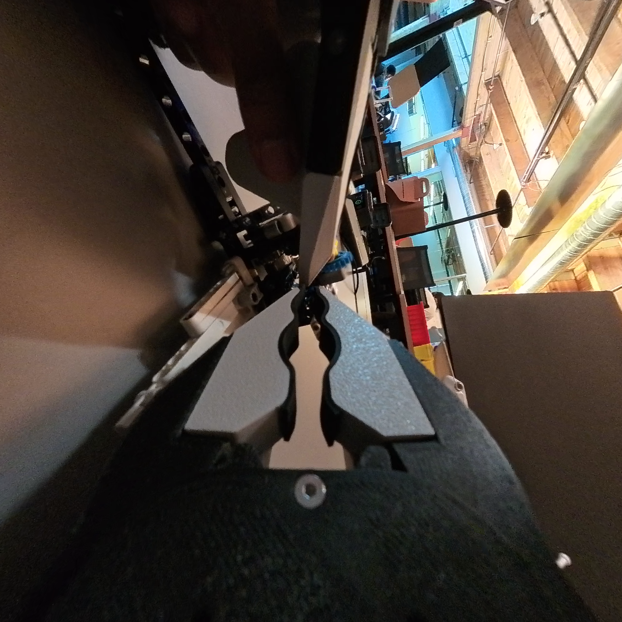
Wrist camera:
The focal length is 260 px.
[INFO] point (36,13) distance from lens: 87 mm
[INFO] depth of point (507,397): 361 mm
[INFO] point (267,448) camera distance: 74 mm
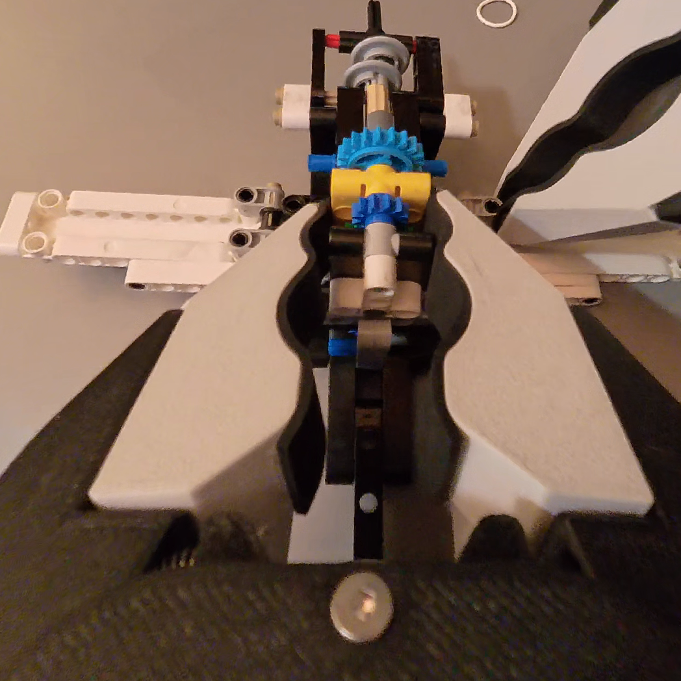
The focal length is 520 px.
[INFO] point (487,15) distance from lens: 201 mm
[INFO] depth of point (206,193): 196 mm
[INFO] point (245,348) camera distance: 87 mm
